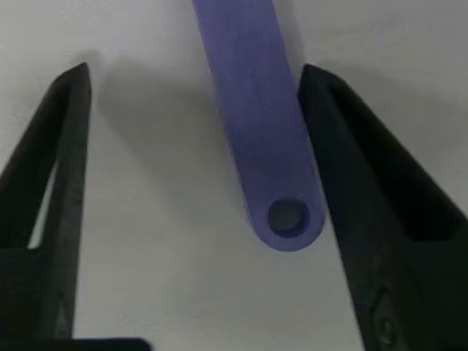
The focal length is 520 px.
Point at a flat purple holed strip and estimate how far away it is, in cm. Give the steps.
Location: (249, 71)
Edge pixels: (214, 77), (287, 58)
Size in the image = √((287 - 214)² + (77 - 58)²) = 75 px
Actual size ≈ 1.8 cm
Depth = focal length · actual size / size in the image = 520 · 1.8 / 75 = 12.5 cm
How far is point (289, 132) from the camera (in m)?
0.124
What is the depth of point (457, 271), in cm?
6.9
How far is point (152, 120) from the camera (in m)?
0.135
